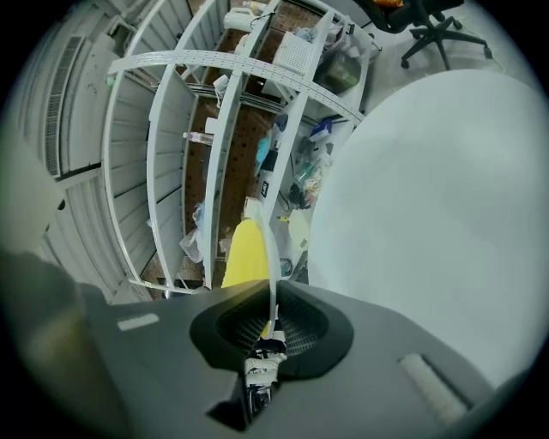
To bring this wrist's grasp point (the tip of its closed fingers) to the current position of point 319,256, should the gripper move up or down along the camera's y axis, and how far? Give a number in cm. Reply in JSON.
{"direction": "down", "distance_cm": 3.3}

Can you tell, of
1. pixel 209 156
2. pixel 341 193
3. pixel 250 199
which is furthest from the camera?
pixel 250 199

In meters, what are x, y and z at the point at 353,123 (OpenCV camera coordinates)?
(0.570, -0.688, 0.747)

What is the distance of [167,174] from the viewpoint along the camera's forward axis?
84.5 centimetres

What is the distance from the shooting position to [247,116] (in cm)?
108.4

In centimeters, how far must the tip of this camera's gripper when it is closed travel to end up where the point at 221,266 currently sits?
205.5

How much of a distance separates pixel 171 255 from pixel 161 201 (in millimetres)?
567

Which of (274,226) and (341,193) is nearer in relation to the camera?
(341,193)

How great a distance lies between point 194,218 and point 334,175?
950mm

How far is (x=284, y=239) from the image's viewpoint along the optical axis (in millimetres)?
1489

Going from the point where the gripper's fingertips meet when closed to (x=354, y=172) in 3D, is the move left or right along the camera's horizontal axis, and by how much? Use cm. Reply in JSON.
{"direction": "right", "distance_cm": 14.7}

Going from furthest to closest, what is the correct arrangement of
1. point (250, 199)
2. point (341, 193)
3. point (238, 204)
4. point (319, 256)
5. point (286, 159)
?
point (238, 204), point (250, 199), point (286, 159), point (319, 256), point (341, 193)

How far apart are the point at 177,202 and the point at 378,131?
1546 millimetres

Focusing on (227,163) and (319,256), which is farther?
(227,163)

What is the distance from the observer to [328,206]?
0.868ft

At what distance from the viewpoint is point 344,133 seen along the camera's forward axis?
797 mm

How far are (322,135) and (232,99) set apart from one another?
2.478 feet

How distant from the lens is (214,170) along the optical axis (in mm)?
710

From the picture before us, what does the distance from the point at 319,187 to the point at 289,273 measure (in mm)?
879

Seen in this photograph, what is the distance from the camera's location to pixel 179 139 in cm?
88.2

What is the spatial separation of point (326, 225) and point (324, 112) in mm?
1336

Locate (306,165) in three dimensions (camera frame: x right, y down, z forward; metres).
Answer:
(0.272, -0.469, 1.098)

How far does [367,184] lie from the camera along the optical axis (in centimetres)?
18.3

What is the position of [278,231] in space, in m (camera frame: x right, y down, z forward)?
(0.027, 0.173, 1.625)

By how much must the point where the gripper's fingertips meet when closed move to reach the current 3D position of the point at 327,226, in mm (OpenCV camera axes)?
(115, -33, 158)

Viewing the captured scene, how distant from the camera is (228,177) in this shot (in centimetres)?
133.2

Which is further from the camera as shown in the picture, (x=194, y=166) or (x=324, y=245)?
(x=194, y=166)
